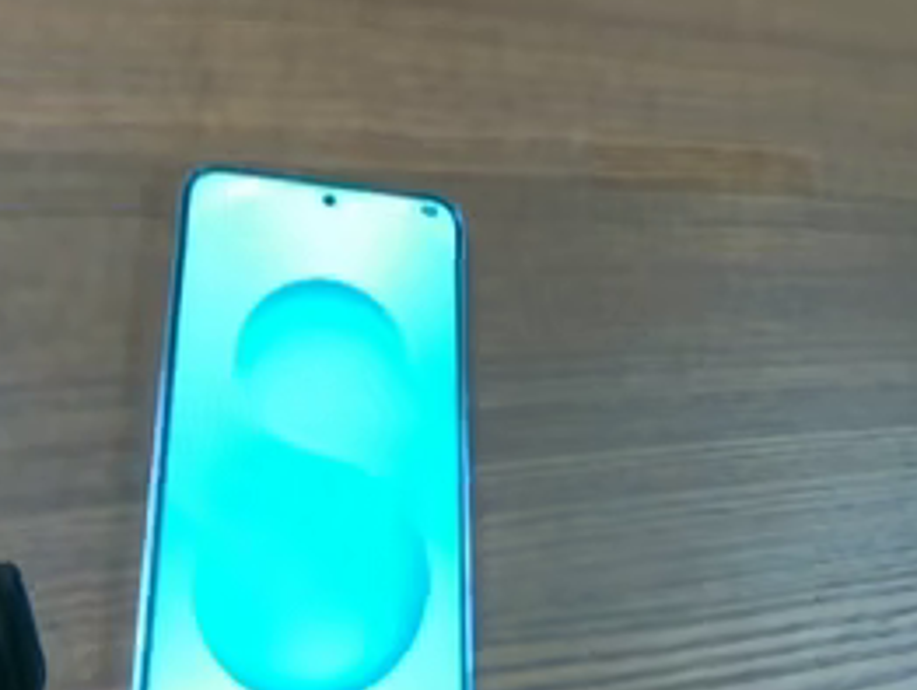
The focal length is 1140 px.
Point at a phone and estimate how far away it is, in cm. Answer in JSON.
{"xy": [302, 614], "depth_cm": 24.0}
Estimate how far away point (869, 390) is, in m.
0.35
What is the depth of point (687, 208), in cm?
34.1
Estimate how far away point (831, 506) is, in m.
0.32
